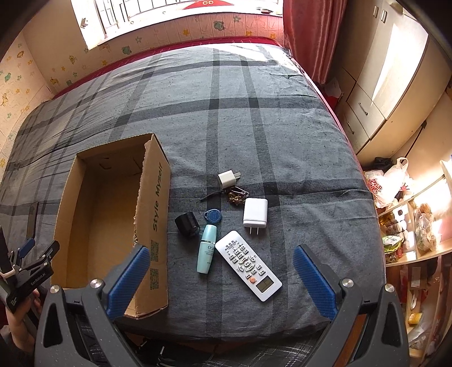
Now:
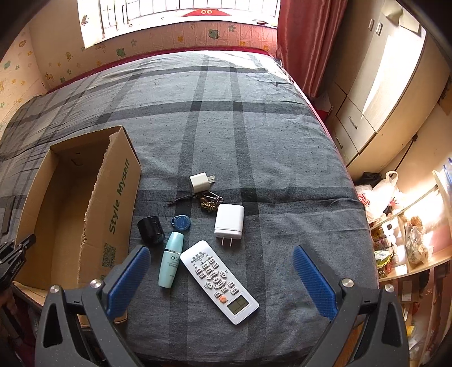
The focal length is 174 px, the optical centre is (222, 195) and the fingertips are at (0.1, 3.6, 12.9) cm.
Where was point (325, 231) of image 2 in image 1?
[337, 219]
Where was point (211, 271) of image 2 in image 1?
[242, 257]
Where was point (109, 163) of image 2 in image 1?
[147, 169]
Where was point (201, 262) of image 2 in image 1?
[233, 249]
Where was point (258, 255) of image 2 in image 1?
[280, 241]
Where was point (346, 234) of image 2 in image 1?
[355, 222]
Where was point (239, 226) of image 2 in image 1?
[264, 217]
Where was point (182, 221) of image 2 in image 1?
[214, 214]
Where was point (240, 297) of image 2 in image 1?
[266, 278]
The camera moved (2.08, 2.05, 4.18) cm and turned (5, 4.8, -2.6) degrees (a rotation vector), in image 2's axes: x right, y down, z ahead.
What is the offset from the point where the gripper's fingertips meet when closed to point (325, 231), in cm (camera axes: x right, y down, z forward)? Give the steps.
In image 1: (337, 219)
Lens distortion: too large to triangulate
Depth by eye: about 26.4 cm
Right of the camera: about 18.0 cm
Down from the camera: about 6.2 cm
From the fingertips = (right, down, depth) - fingertips = (18.0, 6.2, 26.4) - (0.1, 3.6, 12.9) = (17.9, 2.6, 13.5) cm
If I closed now, would that point be between the fingertips? no
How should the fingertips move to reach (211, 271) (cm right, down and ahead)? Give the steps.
In image 1: (242, 257)
Lens distortion: too large to triangulate
Depth by eye: about 23.0 cm
Right of the camera: about -1.6 cm
Down from the camera: about 10.8 cm
From the fingertips = (right, down, depth) - fingertips = (-1.6, 10.8, 23.0) - (0.1, 3.6, 12.9) = (-1.7, 7.2, 10.1) cm
If I closed now, would that point be between the fingertips? no
